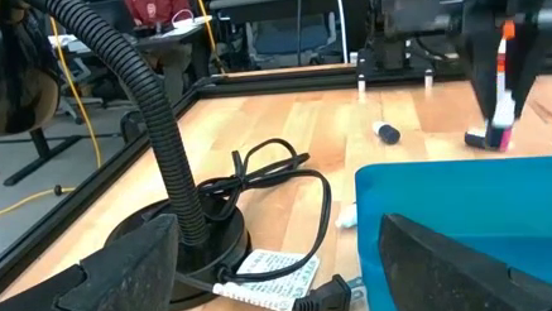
Query: Is the spot at pixel 142,134 farther from the camera than the spot at pixel 255,240? (Y/N)
Result: Y.
Query: Of the spot at pixel 108,106 and the spot at pixel 507,310, which lies nearer to the camera? Answer in a sentence.
Result: The spot at pixel 507,310 is closest.
Query: The spot at pixel 440,149 and the spot at pixel 321,25: which is further from the camera? Answer in a sentence.
Result: The spot at pixel 321,25 is further.
Query: How much distance separates the camera from the spot at pixel 516,113? Roughly is fine. Answer in a sentence.
Result: The depth is 35cm.
Query: How distant is the spot at pixel 440,149 from the spot at pixel 108,106? Roughly is fine. Tell me briefly.
Result: ~349cm
